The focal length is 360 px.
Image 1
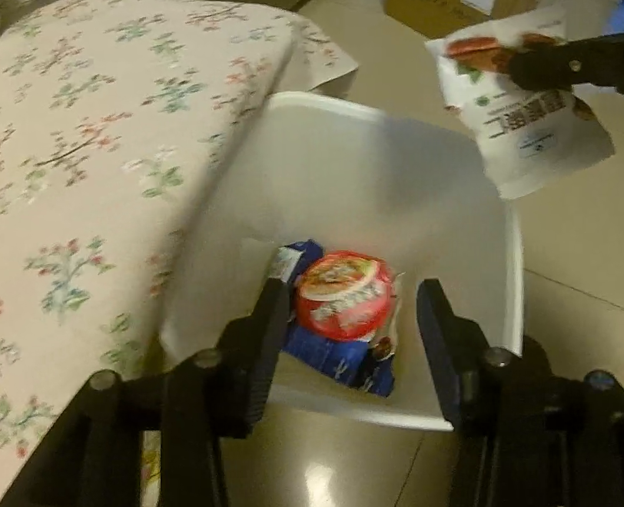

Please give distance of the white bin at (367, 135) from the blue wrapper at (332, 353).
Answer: 10.2 inches
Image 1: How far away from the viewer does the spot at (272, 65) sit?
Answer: 8.9 inches
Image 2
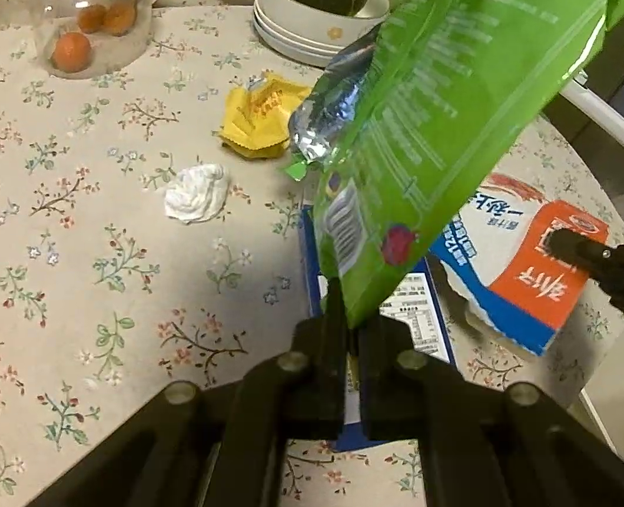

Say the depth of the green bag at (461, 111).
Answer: 2.9 inches
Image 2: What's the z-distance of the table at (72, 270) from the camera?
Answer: 7.9 inches
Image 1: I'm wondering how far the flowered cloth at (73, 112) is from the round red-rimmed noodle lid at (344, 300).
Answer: 13.3 inches
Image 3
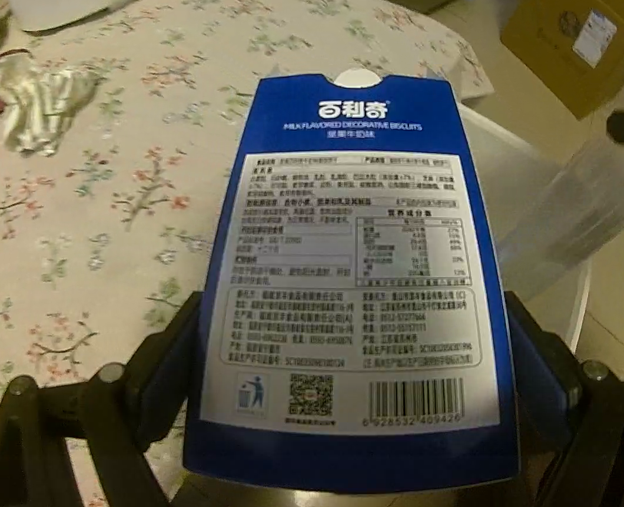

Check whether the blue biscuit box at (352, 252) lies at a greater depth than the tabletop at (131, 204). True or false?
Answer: false
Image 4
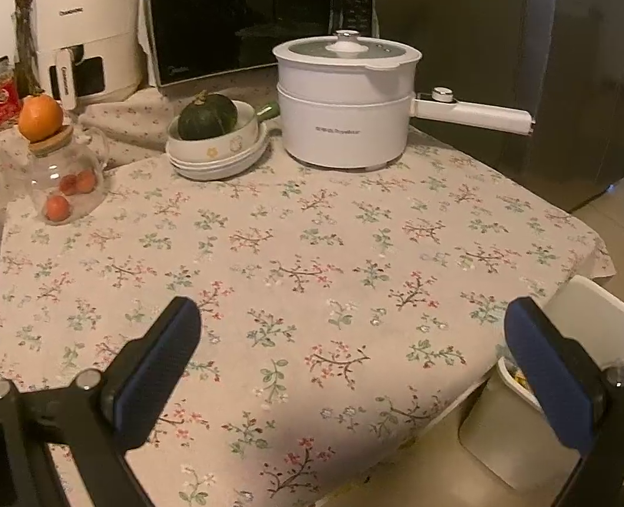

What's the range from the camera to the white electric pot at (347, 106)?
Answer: 18.3 inches
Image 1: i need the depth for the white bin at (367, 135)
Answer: 11.3 inches
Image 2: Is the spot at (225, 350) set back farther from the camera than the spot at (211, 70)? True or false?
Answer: false
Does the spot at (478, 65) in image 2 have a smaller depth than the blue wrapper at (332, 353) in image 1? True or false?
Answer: true
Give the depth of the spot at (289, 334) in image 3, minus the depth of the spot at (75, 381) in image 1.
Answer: -1.3 inches
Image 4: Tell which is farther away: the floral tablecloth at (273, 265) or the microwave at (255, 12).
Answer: the microwave
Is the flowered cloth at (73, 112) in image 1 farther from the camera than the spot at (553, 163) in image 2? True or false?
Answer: false
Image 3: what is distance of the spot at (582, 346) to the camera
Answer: 19.2 inches
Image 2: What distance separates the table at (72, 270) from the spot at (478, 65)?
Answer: 9.6 inches
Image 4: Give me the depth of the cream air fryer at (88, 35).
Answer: 19.7 inches
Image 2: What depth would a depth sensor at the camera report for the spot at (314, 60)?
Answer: 13.8 inches
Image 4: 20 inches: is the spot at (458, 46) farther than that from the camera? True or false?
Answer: true
